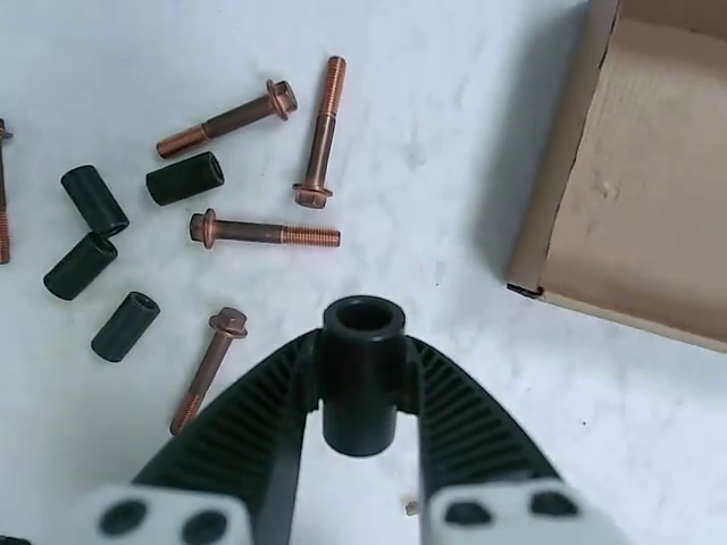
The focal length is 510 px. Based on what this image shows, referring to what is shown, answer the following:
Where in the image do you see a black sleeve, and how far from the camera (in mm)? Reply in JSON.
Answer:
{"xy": [364, 380], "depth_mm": 122}

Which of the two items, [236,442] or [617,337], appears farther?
[617,337]

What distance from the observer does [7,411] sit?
26.9cm

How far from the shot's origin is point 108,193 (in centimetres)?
25.2

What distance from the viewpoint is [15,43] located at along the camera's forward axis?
0.257 metres

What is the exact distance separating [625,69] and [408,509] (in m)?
0.241

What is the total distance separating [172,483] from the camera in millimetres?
82

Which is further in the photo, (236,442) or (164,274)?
(164,274)

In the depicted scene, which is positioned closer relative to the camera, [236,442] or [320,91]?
[236,442]

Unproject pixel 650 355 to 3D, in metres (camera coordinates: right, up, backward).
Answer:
(0.138, -0.042, -0.258)

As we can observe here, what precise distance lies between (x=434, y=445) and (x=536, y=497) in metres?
0.020

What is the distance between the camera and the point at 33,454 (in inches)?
10.62

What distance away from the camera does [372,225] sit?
25.7 cm

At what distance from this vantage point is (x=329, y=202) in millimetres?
257

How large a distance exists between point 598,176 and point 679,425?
133 millimetres

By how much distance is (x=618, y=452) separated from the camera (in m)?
0.263

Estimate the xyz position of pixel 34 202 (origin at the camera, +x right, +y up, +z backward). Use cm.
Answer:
(-17.4, 3.6, -26.3)

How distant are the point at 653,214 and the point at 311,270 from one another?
0.557 ft
